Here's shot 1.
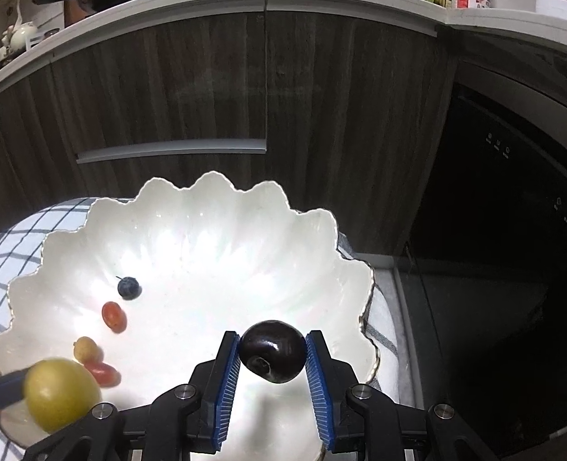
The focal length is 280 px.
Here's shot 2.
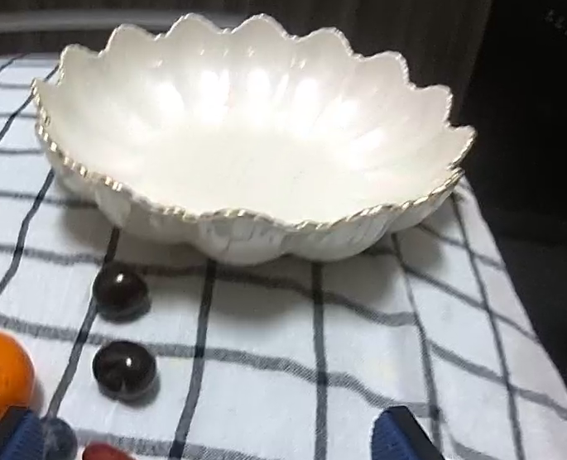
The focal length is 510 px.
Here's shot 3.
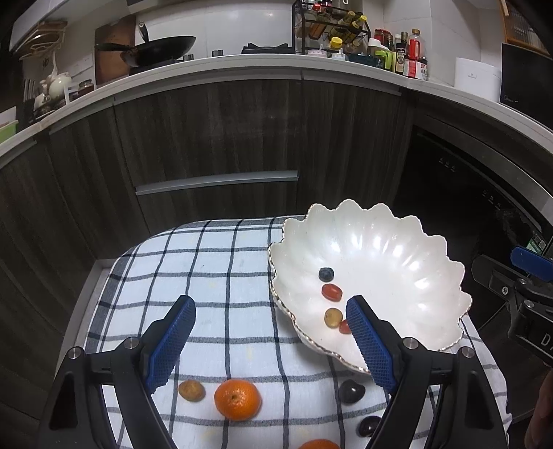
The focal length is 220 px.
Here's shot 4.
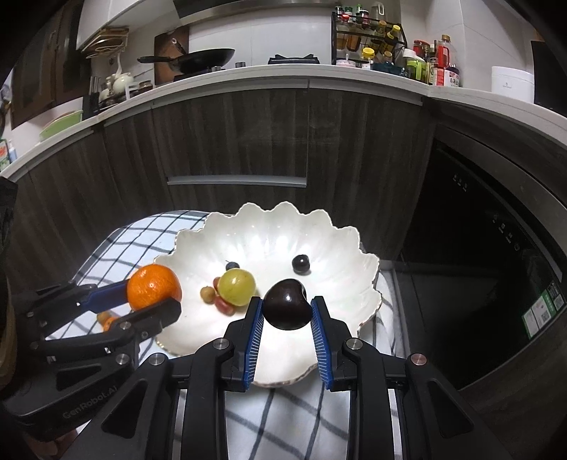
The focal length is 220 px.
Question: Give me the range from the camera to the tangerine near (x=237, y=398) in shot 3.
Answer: about 15.8 cm

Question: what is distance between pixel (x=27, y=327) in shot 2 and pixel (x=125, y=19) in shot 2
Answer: about 68.8 cm

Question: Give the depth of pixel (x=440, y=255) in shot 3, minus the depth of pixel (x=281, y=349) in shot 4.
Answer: 5.0 cm

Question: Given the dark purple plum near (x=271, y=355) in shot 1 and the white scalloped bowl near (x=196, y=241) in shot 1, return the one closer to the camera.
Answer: the dark purple plum

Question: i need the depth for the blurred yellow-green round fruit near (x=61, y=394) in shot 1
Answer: about 9.3 cm

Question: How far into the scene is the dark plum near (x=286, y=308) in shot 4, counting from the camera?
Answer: about 10.6 cm

